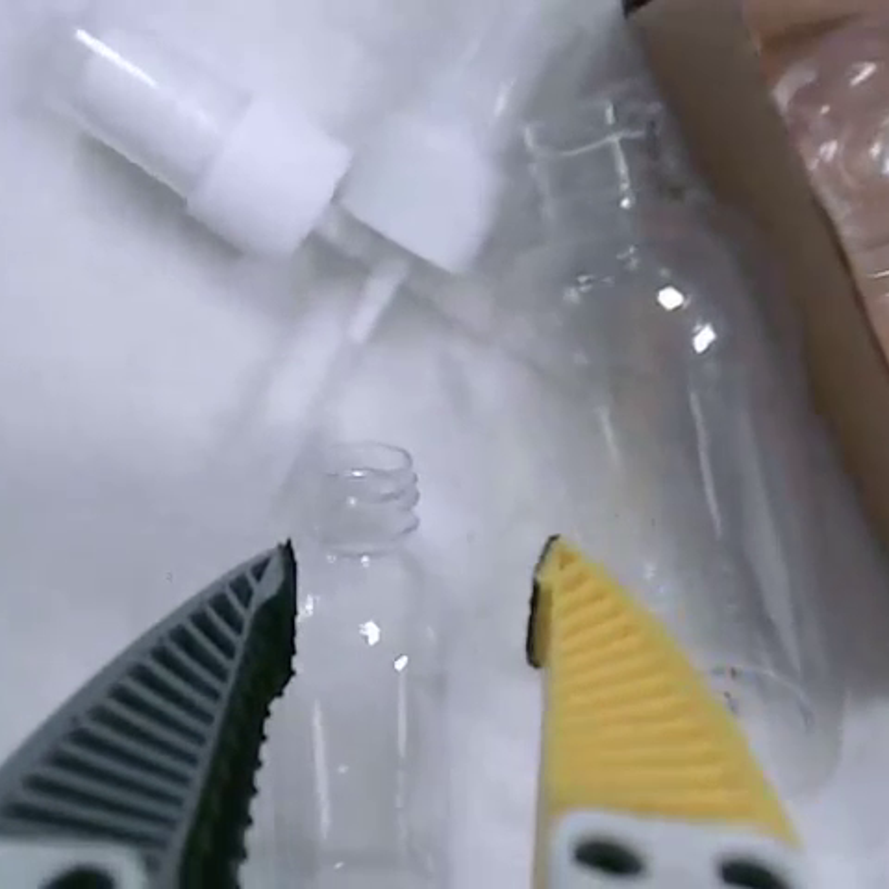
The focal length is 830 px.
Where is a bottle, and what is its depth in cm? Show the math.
Pixel: (686, 491)
Edge pixels: (566, 484), (807, 413)
Span in the image = √((807 - 566)² + (484 - 413)²) = 251 px
Actual span ≈ 4.7 cm
Depth = focal length · actual span / span in the image = 830 · 4.7 / 251 = 15.5 cm
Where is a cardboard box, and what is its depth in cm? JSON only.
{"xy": [699, 41], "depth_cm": 12.5}
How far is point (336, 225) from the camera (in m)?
0.151
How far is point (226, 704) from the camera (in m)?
0.100
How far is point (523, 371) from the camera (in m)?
0.162
